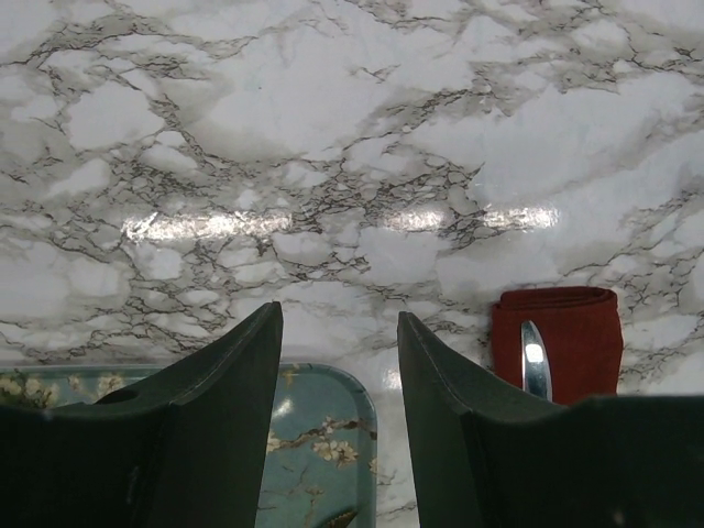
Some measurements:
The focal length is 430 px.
Estimate the camera's range to the spot at (125, 167). Report lengths in cm.
=> 27.6
What's the distance from my viewpoint to the spot at (534, 295)? Report lengths in cm.
=> 30.7
Distance of the spot at (528, 373) from the lens? Report lengths in cm.
=> 29.9
Depth of the spot at (72, 182) from the viewer? Report lengths in cm.
=> 27.2
Check: the spot at (384, 45) nearer than 13 cm to camera?
=> no
Give the depth of the spot at (614, 268) relative to the camera. Report lengths in cm.
=> 32.6
I'd like the distance from the camera to the spot at (438, 158). Report lengths in cm.
=> 30.2
I'm wondering how far the spot at (438, 158) is from the spot at (384, 45). Report lengths in cm.
=> 8.5
